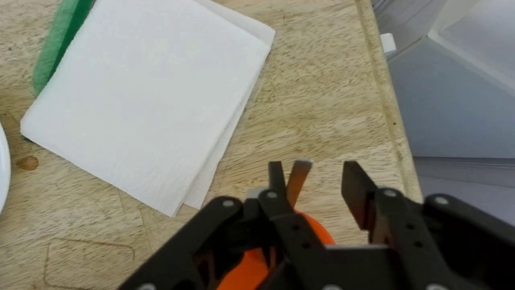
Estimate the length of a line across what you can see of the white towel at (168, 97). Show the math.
True size ≈ 15.1 cm
Opposite edges: (66, 51), (235, 128)
Size in pixels = √((235 − 66)² + (128 − 51)²) = 186 px
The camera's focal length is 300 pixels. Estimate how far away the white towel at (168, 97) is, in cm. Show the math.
Depth = focal length × true size ÷ size in pixels = 300 × 15.1 ÷ 186 = 24.4 cm
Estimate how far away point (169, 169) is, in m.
0.24
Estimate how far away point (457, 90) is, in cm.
40.3
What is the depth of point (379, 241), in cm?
11.4
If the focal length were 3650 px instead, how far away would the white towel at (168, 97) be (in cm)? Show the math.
Depth = focal length × true size ÷ size in pixels = 3650 × 15.1 ÷ 186 = 296.3 cm
